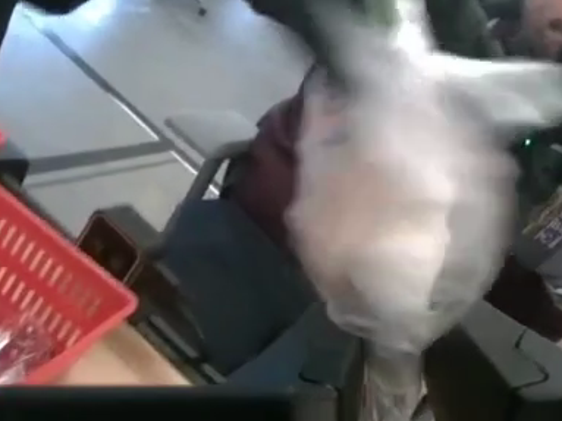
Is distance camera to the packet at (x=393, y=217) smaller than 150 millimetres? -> Yes
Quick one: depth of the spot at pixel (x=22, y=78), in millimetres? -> 2043 millimetres
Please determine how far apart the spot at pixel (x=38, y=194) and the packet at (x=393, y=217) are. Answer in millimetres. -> 1691 millimetres
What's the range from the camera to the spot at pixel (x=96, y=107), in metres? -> 2.136 metres
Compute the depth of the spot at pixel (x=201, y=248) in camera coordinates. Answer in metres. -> 0.738 metres
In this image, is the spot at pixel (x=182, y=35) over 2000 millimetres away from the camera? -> Yes
